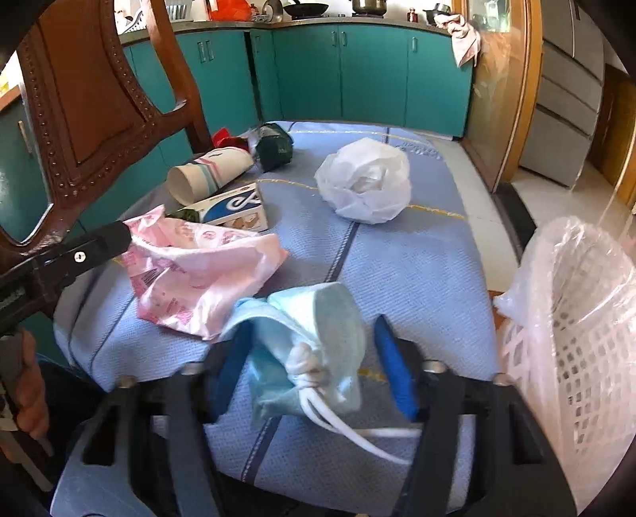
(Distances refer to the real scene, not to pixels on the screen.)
From point column 485, row 106 to point column 168, row 327 it is 157.0 cm.
The z-distance from the camera to point column 485, row 106 is 90.9 cm.
Point column 106, row 293 is more remote from the camera than point column 180, row 318 by 3.7 cm.
From where the picture was taken, point column 270, row 99 is about 126.3 cm away.
Weighing point column 168, row 327 against point column 272, row 86 for camera distance, the nearer is point column 168, row 327.
Point column 429, row 368 is at a depth of 7.4 cm.
Measured point to point, point column 180, row 318 and point column 270, row 99 are 152.3 cm apart.
